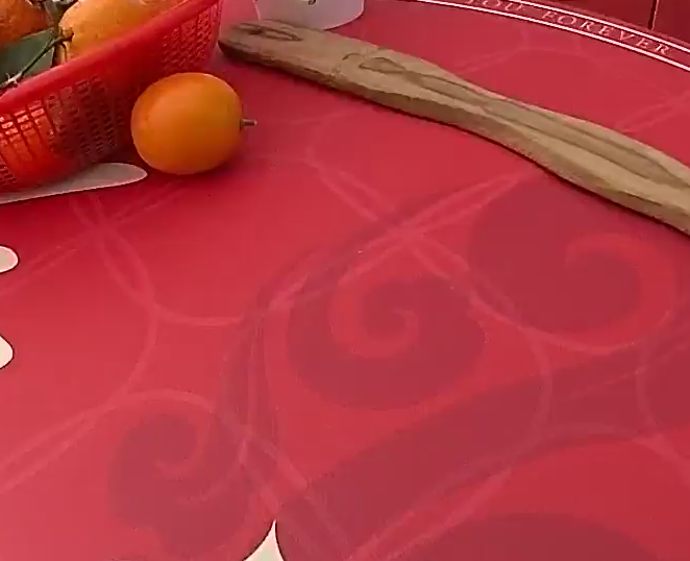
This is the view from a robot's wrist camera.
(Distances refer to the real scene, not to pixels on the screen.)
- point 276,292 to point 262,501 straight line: 5.7 cm
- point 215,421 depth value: 13.5 cm
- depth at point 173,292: 16.6 cm
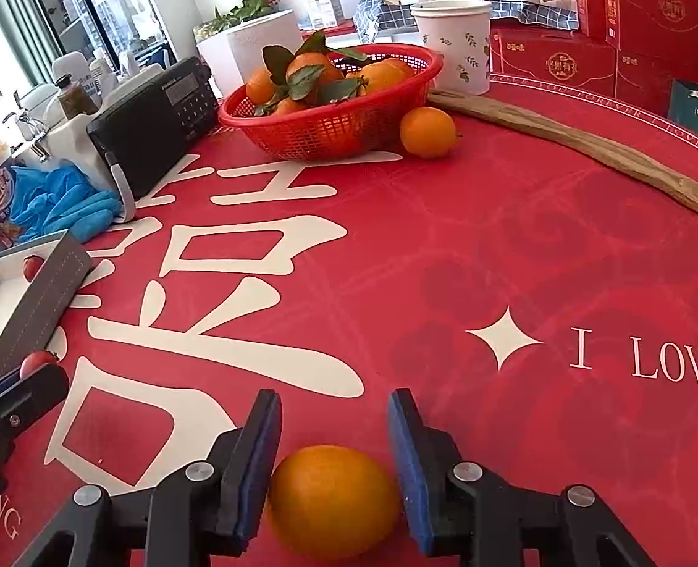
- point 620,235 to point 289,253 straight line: 17.2 cm
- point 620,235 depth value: 15.5 cm
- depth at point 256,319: 17.1 cm
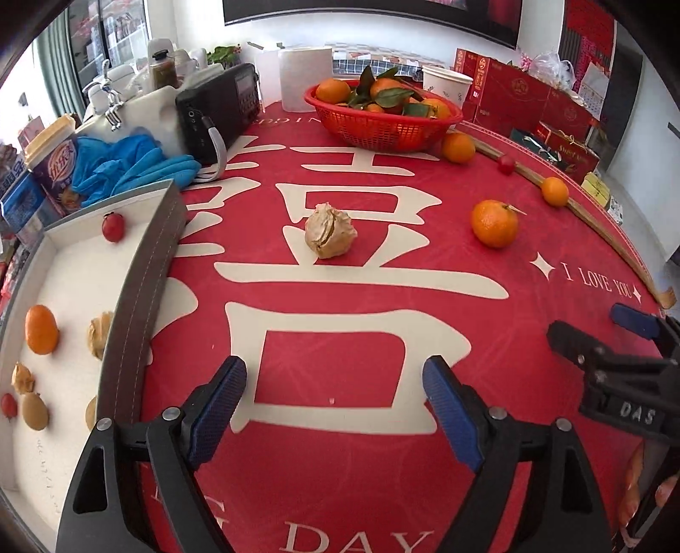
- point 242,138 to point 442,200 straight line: 23.4 cm
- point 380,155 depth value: 22.6 cm
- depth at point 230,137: 23.6 cm
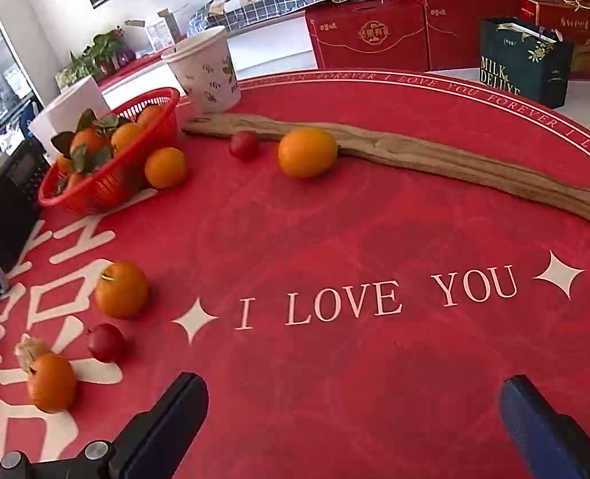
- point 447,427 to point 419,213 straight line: 11.4 cm
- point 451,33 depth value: 102.8 cm
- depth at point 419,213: 18.5 cm
